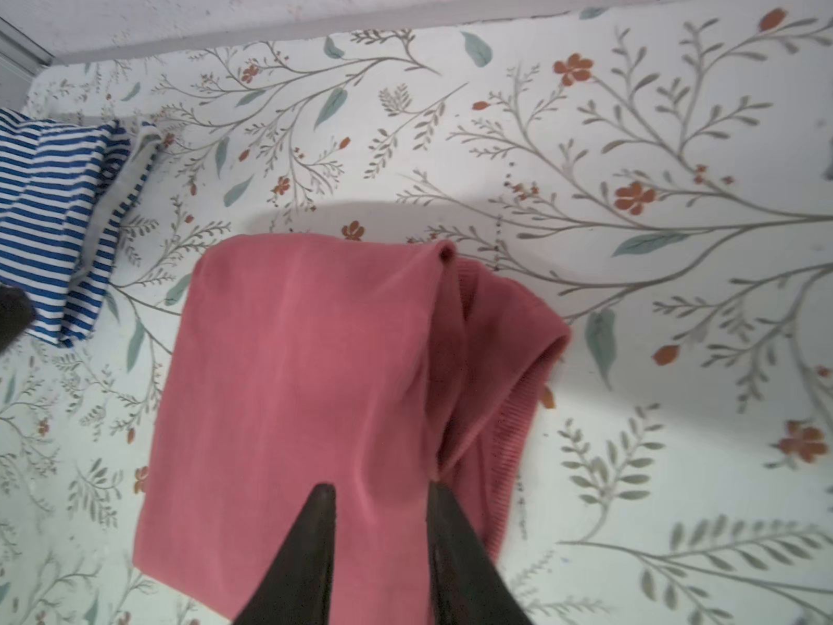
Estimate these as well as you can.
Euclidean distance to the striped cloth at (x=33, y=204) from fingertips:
40 centimetres
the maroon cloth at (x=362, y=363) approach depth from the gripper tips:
6 centimetres
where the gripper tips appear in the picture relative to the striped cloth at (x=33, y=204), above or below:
below
